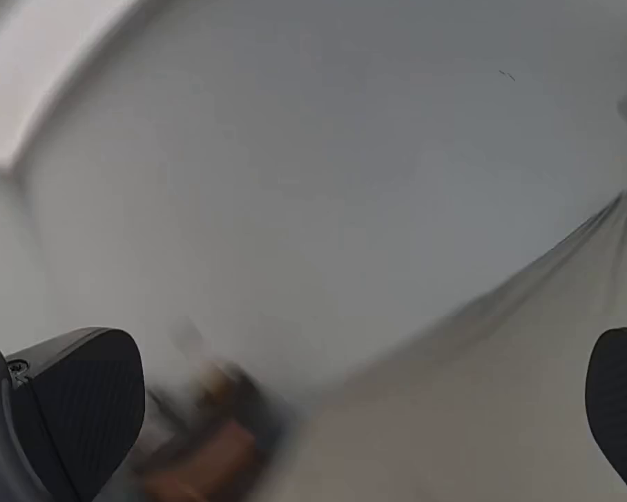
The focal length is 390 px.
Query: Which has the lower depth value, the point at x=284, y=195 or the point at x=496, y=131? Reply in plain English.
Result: The nearer one is the point at x=496, y=131.
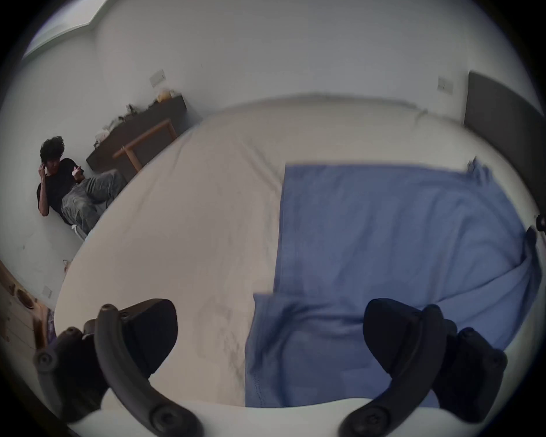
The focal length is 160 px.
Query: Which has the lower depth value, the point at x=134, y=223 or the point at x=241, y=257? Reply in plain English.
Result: The nearer one is the point at x=241, y=257.
